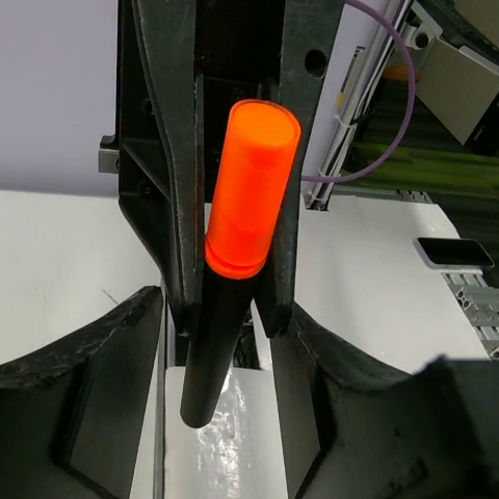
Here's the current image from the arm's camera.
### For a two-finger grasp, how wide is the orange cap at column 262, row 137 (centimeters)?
1.5

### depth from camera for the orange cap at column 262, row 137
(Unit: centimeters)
8.1

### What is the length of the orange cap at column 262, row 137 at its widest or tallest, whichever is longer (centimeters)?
4.1

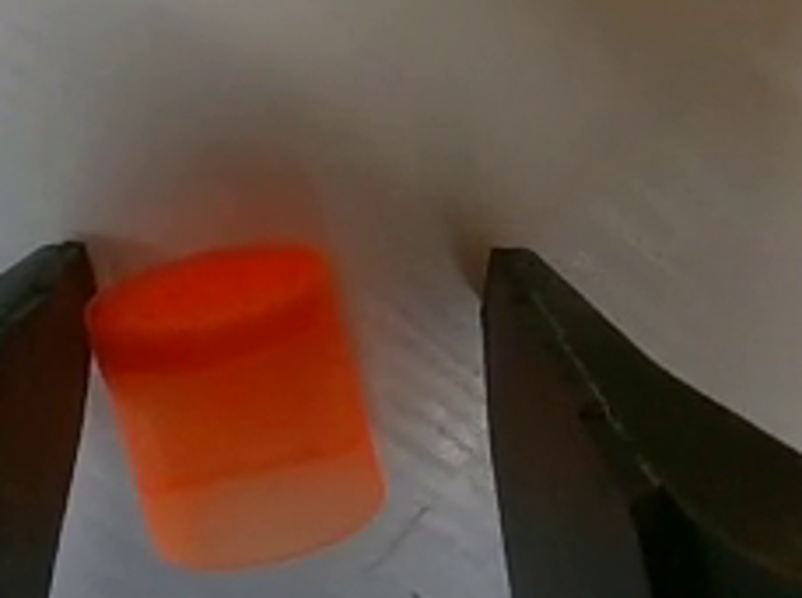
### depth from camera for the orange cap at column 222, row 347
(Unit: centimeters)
14.4

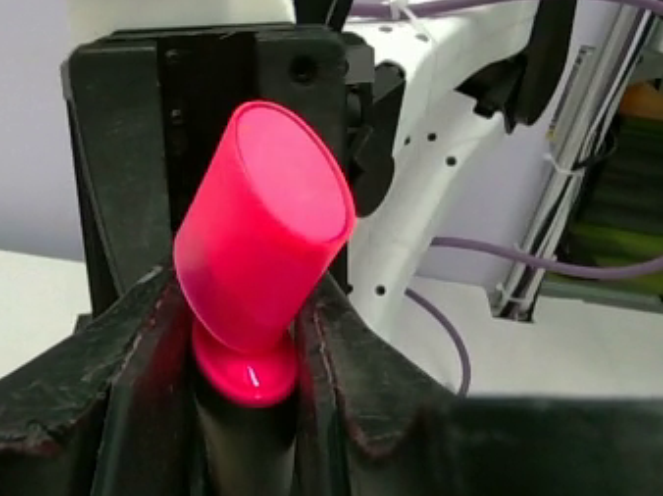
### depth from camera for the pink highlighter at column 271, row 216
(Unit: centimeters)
10.5

